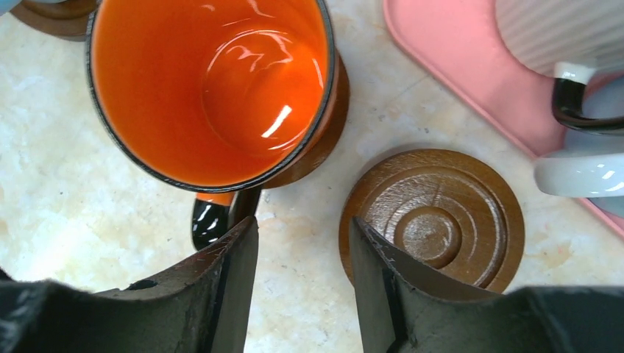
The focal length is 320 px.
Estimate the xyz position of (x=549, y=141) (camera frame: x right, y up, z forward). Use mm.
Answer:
(139, 22, 185)

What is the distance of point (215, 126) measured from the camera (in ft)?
0.610

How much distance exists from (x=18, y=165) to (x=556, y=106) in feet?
1.086

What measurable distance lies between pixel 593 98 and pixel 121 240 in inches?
11.49

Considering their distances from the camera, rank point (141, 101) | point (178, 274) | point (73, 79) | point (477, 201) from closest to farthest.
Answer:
point (178, 274)
point (141, 101)
point (477, 201)
point (73, 79)

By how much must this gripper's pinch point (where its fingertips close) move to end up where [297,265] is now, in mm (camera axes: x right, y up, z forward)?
(-6, -37, 62)

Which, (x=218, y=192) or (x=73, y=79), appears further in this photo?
(x=73, y=79)

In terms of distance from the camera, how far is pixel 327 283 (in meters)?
0.211

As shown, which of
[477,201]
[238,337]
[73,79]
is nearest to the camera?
[238,337]

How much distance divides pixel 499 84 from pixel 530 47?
1.02 inches

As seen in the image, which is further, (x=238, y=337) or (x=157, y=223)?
(x=157, y=223)

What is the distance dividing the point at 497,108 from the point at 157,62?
0.183 metres

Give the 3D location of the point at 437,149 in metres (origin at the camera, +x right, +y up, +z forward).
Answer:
(0.074, 0.017, 0.187)

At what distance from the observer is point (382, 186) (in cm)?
19.2

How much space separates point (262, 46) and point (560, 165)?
15.5 cm

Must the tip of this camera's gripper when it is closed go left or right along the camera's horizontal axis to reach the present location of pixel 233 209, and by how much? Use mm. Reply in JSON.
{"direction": "left", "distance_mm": 29}

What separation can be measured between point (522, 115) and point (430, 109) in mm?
52

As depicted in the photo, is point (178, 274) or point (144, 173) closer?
point (178, 274)

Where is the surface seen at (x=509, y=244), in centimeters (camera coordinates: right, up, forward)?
(11.7, -3.9, 18.6)

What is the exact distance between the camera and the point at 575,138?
0.172 meters

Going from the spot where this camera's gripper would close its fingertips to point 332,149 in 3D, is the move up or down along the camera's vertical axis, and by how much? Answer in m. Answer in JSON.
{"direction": "up", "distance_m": 0.038}

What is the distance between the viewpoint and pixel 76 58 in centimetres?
20.7

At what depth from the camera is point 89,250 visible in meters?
0.223

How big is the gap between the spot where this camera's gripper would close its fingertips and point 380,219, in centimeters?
6.5

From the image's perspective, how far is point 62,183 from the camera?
0.716 ft

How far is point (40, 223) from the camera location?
22.3 cm

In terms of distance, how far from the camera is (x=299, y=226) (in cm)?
20.7
